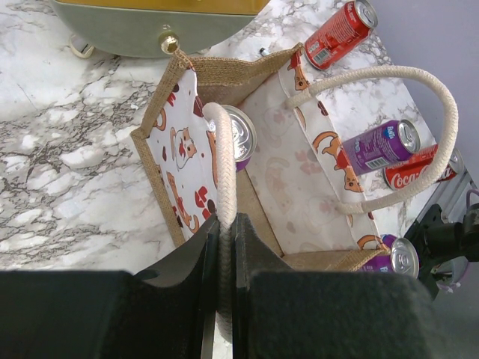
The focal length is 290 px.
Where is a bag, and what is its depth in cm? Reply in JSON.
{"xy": [298, 173], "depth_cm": 32.2}
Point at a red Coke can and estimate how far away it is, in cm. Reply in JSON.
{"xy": [353, 22], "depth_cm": 44.5}
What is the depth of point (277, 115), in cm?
31.0
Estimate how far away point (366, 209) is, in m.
0.266
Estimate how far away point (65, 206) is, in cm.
28.1
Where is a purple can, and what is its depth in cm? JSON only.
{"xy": [391, 142], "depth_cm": 41.9}
